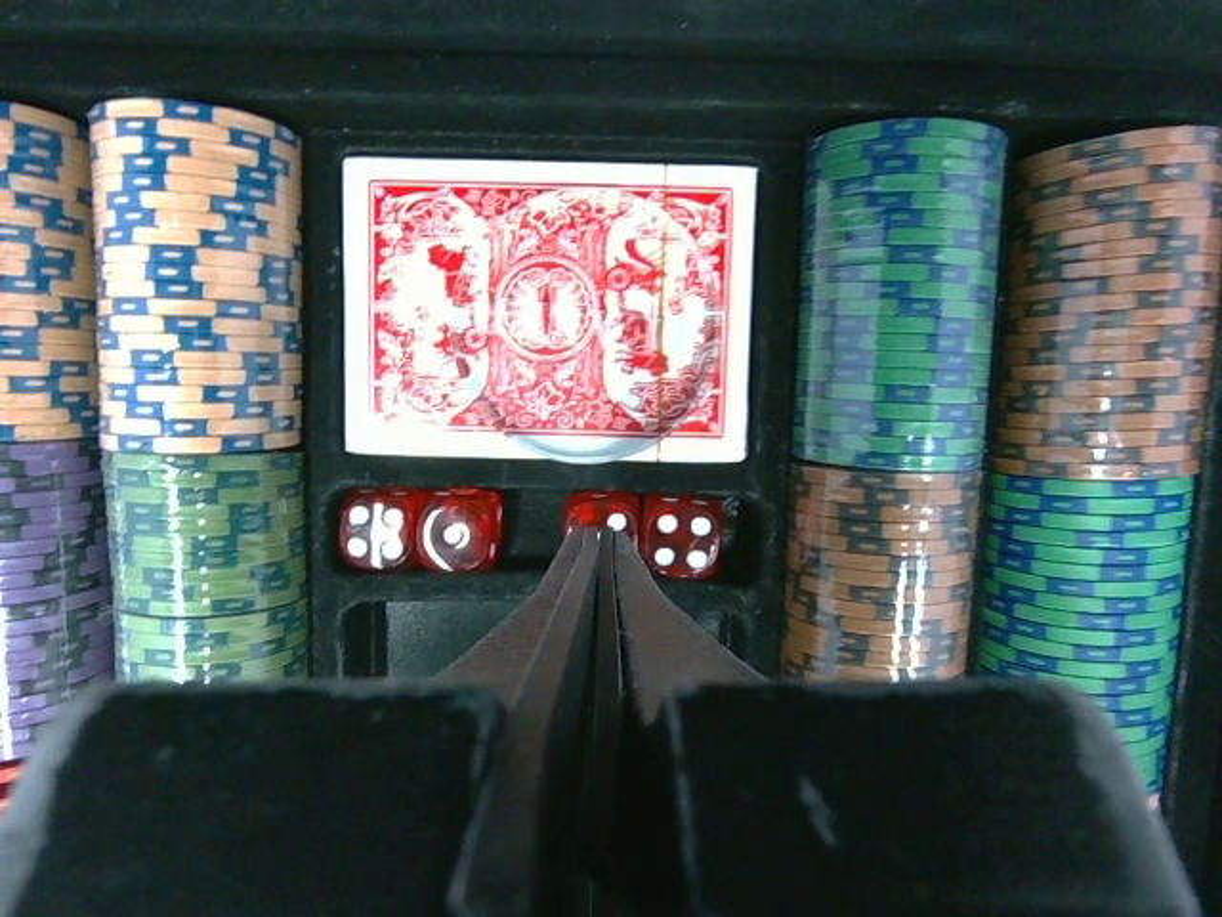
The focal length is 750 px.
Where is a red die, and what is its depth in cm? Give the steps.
Pixel: (680, 526)
Endpoints: (681, 497), (681, 577)
Apparent size = 577 - 497 = 80 px
Real size ~ 1.9 cm
Distance = focal length * real size / apparent size = 750 * 1.9 / 80 = 17.8 cm
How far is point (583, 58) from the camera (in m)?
0.143
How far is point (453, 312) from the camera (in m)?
0.163
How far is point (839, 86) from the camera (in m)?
0.145
